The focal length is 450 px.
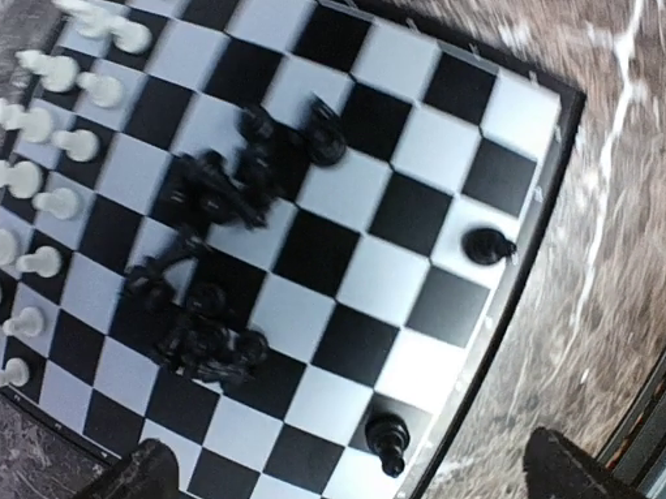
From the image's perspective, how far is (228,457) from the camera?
0.656ft

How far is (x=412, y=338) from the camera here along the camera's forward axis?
0.194 m

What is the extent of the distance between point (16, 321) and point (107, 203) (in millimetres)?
84

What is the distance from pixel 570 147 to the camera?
18.8 cm

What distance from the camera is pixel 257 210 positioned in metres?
0.180

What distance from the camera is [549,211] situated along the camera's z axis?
190mm

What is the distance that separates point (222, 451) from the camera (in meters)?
0.200

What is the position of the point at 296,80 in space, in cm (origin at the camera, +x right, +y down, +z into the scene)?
(-1.7, -7.6, 19.3)

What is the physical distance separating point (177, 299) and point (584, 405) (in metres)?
0.217

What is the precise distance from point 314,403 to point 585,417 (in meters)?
0.149

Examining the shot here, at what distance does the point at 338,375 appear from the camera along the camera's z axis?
196 mm

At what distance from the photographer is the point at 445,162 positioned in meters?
0.191

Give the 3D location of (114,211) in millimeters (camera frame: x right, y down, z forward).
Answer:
(-105, -17, 198)

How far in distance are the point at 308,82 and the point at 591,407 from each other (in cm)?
22.3

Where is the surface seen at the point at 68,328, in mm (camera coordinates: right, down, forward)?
(-136, 42, 201)

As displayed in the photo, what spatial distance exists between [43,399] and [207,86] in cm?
19.0

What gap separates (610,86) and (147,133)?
0.798 ft

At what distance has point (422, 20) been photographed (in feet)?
0.622
